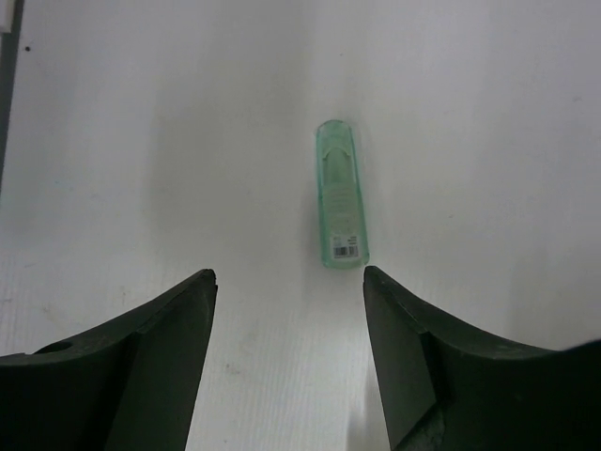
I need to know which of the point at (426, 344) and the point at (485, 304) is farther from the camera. The point at (485, 304).
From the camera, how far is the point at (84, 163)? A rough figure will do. 230 mm.
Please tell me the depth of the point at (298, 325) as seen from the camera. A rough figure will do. 217 mm.
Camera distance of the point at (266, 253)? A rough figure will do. 220 mm.
